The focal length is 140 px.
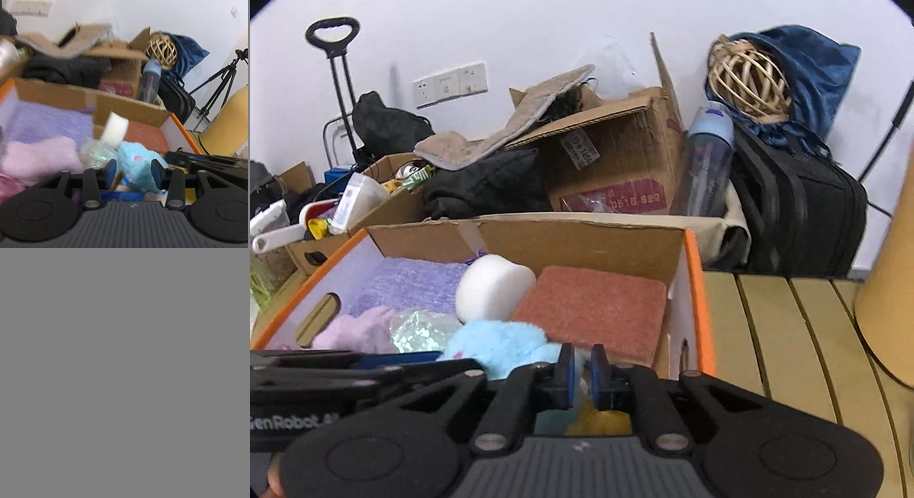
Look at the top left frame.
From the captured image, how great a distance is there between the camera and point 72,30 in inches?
17.14

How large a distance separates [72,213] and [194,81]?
1217 mm

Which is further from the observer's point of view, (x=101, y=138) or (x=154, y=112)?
(x=154, y=112)

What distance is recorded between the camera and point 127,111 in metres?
0.28

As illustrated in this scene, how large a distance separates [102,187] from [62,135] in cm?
13.0

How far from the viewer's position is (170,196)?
0.06 m

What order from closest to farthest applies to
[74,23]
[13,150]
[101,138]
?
[13,150]
[101,138]
[74,23]

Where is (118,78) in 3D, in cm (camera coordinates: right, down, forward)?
(-1.8, -14.7, 44.9)

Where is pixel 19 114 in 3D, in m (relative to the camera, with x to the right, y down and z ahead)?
(-0.160, -0.015, 0.174)

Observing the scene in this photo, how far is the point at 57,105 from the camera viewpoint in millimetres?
225

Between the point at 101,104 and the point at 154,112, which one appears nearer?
the point at 101,104

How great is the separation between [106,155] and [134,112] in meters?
0.13

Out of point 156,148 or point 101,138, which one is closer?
point 101,138

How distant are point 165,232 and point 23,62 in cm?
38.1

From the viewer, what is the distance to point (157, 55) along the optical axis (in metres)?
0.66

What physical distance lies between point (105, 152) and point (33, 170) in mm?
90

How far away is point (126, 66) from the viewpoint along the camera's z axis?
441 millimetres

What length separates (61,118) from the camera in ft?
0.70

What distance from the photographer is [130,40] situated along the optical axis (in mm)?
711

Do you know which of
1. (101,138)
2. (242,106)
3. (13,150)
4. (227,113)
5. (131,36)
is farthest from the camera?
(131,36)

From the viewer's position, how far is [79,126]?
22.3 centimetres

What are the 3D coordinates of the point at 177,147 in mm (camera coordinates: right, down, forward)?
(106, 47, 269)

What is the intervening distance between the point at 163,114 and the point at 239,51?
855mm
